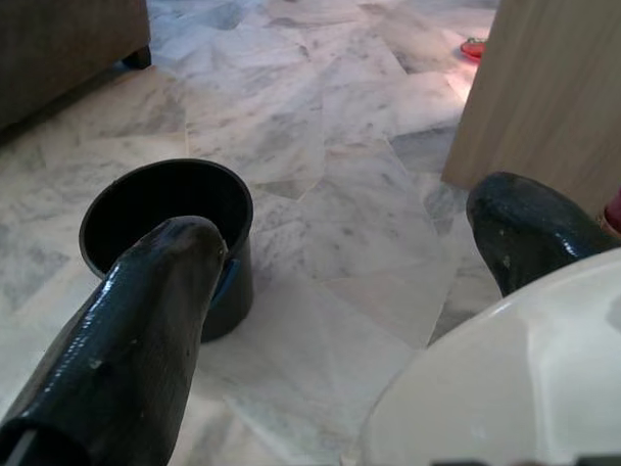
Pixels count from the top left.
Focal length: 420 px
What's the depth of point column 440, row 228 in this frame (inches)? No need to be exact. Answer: 41in.
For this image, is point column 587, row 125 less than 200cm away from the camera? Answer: Yes.
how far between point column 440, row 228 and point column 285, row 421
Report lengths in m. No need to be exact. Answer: 0.59m.
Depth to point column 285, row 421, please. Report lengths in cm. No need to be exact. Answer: 76cm.
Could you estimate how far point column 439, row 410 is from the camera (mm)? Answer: 100mm.
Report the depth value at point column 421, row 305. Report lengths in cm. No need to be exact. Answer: 90cm.
